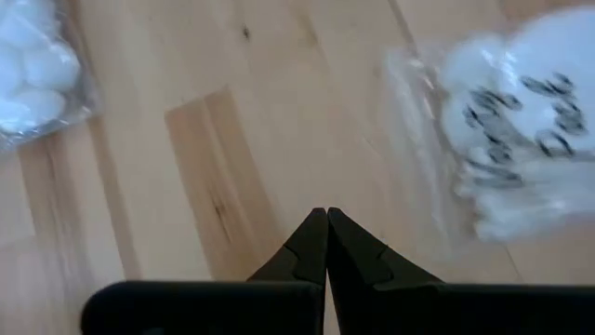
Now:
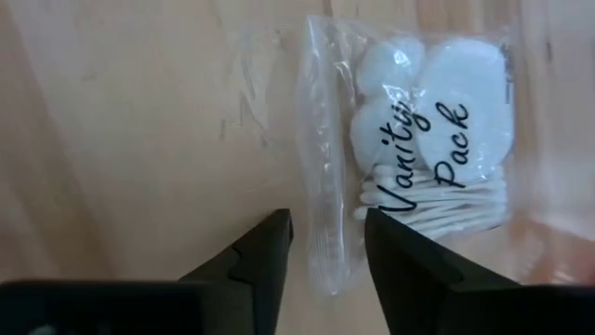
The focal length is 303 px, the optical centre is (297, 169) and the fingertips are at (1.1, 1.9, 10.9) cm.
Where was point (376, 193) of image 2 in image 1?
[474, 171]
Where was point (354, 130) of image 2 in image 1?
[444, 121]
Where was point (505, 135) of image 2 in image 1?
out of view
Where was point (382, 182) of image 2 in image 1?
[478, 162]
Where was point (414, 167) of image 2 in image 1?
[511, 144]
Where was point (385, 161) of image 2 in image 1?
[477, 143]
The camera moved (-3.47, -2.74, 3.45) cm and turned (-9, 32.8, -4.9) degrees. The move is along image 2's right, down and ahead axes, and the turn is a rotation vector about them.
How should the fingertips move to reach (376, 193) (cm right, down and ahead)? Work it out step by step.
In image 1: (474, 171)
Lens distortion: small
Without the rotation = (474, 171) rotated by (9, -32.8, 4.9) degrees = (285, 131)
Shift in x = 285 − 376 = -91 px
Pixels from centre = 285 − 297 = -12 px
Depth = (focal length × move right − pixels from centre × move ahead) / shift = (303 × (-3.47) − (-12) × 3.45) / (-91) = (-1051.41 − (-41.4)) / (-91) = -1010.01 / (-91) = 11.1 cm
Right of the camera = (x − centre x) × depth / focal length = (376 − 297) × 11.1 / 303 = 2.9 cm
Down from the camera = (y − centre y) × depth / focal length = (193 − 169) × 11.1 / 303 = 0.9 cm
From the fingertips = (right, down, depth) − fingertips = (2.9, 0.9, 11.1) − (1.1, 1.9, 10.9) = (1.8, -1.0, 0.2) cm
Between the fingers? maybe
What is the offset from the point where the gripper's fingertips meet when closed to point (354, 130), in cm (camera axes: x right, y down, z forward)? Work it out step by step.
In image 1: (444, 121)
Lens distortion: small
Without the rotation = (444, 121) rotated by (9, -32.8, 4.9) degrees = (267, 82)
Shift in x = 267 − 354 = -87 px
Pixels from centre = 267 − 297 = -30 px
Depth = (focal length × move right − pixels from centre × move ahead) / shift = (303 × (-3.47) − (-30) × 3.45) / (-87) = (-1051.41 − (-103.5)) / (-87) = -947.91 / (-87) = 10.9 cm
Right of the camera = (x − centre x) × depth / focal length = (354 − 297) × 10.9 / 303 = 2.1 cm
Down from the camera = (y − centre y) × depth / focal length = (130 − 169) × 10.9 / 303 = -1.4 cm
From the fingertips = (right, down, depth) − fingertips = (2.1, -1.4, 10.9) − (1.1, 1.9, 10.9) = (1.0, -3.3, 0.0) cm
Between the fingers? no
